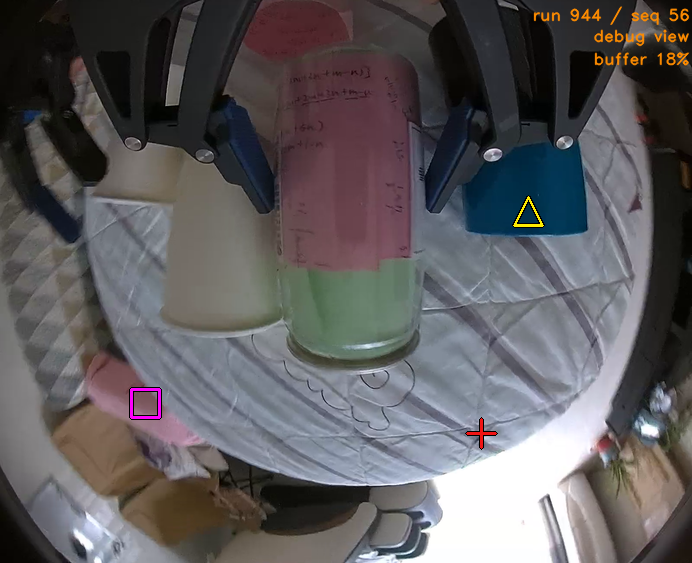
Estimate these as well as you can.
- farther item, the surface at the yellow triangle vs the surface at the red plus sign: the surface at the red plus sign
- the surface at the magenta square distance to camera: 20.1 in
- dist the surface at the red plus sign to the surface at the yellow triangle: 7.3 in
